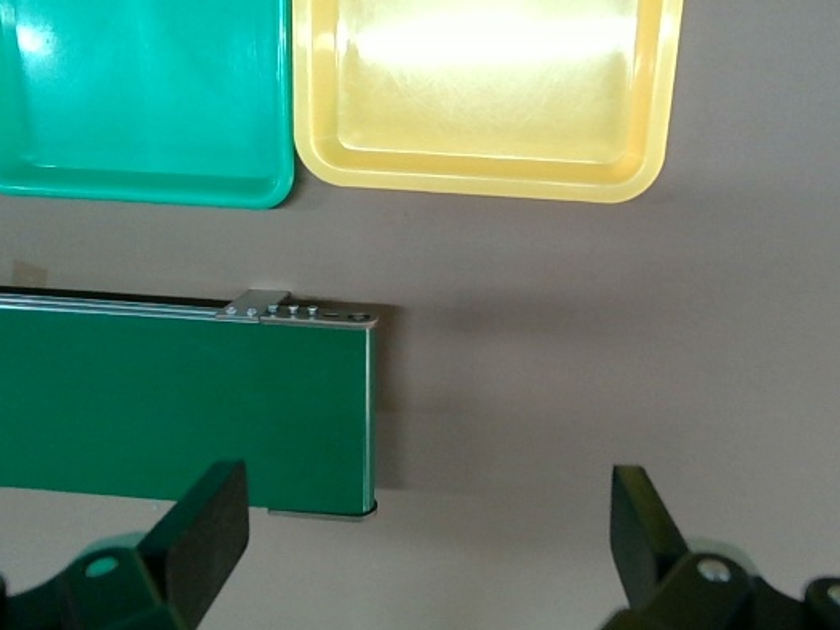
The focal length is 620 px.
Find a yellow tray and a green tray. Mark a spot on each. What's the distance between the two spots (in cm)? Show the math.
Yellow tray: at (489, 24), depth: about 44.6 cm
Green tray: at (118, 24), depth: about 46.3 cm
Offset in the image plane: about 27.9 cm
Depth offset = 46.3 - 44.6 = 1.7 cm
Straight-line distance = sqrt(offset in the image plane^2 + depth offset^2) = sqrt(27.9^2 + 1.7^2) = 28.0 cm
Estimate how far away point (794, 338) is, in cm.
48.6
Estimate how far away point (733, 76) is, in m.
0.445
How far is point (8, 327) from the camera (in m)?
0.450
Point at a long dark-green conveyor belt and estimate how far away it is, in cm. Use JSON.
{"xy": [151, 404], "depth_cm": 45.8}
